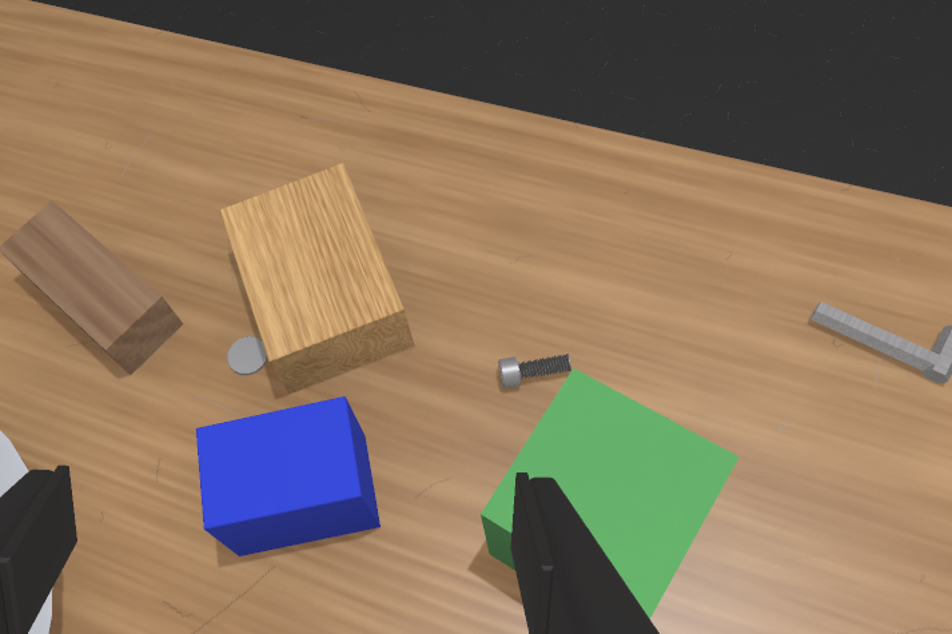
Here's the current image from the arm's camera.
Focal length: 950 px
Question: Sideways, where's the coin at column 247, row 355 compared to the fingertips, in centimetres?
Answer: left: 5.1 cm

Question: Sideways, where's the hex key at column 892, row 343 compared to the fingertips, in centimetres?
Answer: right: 21.3 cm

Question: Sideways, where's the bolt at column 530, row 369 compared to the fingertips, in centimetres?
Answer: right: 7.1 cm

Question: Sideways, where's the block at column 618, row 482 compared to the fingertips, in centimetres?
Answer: right: 8.9 cm

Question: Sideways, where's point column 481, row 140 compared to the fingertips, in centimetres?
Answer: right: 5.7 cm

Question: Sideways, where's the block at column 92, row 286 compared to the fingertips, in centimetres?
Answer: left: 11.9 cm

